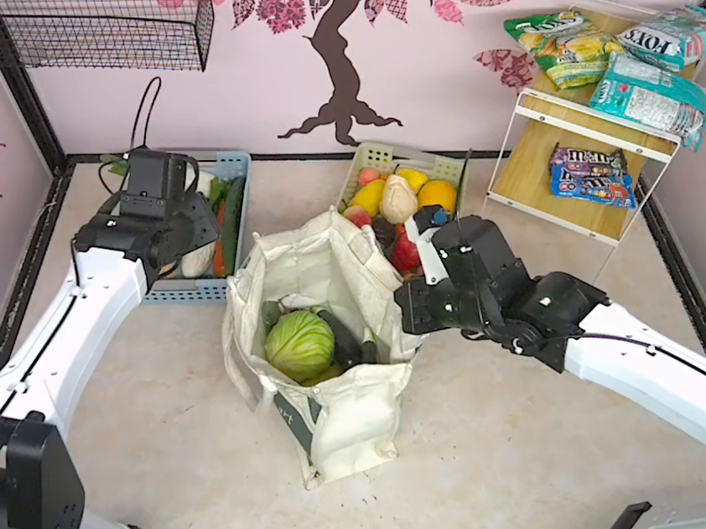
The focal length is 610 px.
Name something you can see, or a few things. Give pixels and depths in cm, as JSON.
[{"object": "green plastic fruit basket", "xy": [432, 163], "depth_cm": 112.8}, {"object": "yellow banana", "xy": [368, 198], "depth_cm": 109.6}, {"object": "beige pear", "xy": [398, 200], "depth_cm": 104.9}, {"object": "white wooden shelf rack", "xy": [563, 158], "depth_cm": 98.3}]
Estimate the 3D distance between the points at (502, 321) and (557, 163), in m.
0.490
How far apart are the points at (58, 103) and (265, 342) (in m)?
0.766
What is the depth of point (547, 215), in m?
0.936
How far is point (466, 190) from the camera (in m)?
1.070
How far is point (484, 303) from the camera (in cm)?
59.3
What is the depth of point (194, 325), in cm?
98.0
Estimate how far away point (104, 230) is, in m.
0.591
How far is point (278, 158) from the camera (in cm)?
125.7
